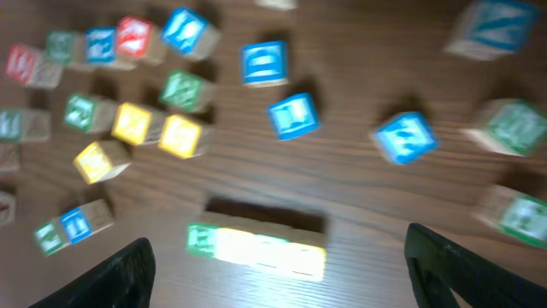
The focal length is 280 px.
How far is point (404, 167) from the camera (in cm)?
23.5
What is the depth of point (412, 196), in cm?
23.6
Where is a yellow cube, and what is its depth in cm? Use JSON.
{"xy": [234, 239], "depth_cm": 24.1}
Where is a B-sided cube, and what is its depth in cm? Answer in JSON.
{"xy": [191, 34], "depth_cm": 23.1}
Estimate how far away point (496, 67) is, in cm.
21.3
